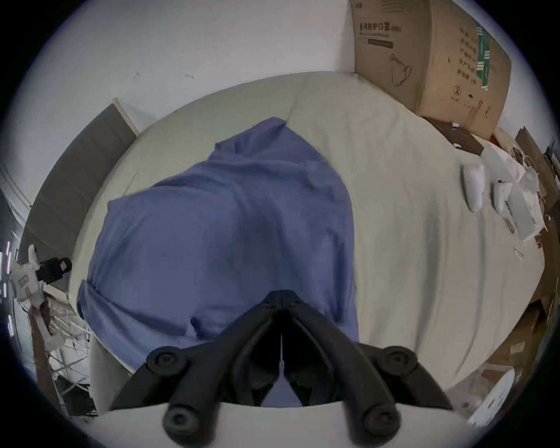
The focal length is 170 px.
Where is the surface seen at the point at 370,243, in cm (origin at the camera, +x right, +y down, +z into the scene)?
(10.8, 2.3, 17.8)

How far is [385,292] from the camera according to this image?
5.84 inches

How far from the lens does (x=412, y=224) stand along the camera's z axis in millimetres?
177

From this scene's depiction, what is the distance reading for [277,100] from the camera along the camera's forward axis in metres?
0.43

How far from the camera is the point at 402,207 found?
0.625 feet

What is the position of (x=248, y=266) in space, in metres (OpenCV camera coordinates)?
(-0.034, 0.047, 0.178)

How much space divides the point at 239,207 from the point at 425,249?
25.3 cm

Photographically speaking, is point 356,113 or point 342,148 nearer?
point 342,148

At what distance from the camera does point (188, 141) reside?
0.41 meters

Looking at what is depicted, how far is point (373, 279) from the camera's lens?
158 millimetres

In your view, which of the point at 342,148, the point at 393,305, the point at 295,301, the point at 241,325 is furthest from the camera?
the point at 342,148

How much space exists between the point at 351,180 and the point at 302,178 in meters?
0.07

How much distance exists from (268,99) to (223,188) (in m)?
0.42

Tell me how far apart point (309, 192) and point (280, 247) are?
8.5 centimetres

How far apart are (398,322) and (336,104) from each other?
1.608ft

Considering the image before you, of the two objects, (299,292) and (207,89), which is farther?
(207,89)

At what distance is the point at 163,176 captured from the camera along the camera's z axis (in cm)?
34.1

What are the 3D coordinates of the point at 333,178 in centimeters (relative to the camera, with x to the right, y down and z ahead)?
(7.7, -6.6, 22.5)

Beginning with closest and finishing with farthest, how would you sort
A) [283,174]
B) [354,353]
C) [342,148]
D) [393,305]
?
[354,353], [393,305], [283,174], [342,148]

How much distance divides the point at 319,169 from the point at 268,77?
0.83 metres

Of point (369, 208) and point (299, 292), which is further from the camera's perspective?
point (369, 208)

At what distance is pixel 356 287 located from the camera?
158 mm

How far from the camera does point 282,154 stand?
0.829 ft
